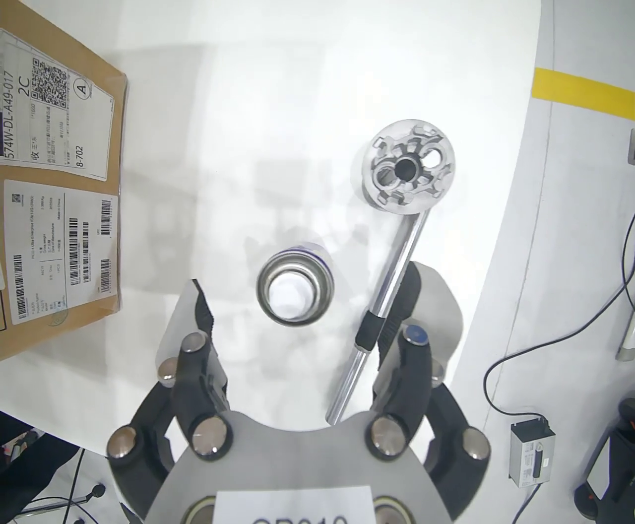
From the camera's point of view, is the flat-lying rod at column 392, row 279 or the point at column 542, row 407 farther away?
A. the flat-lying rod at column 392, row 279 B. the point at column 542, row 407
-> B
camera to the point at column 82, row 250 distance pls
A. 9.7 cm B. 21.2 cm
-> B
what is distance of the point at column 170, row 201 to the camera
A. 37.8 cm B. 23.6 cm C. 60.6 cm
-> B
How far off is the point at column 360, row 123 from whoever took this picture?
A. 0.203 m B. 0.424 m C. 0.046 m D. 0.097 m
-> A
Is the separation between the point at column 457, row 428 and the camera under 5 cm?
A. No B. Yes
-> A
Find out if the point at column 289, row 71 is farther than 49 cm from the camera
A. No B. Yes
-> A
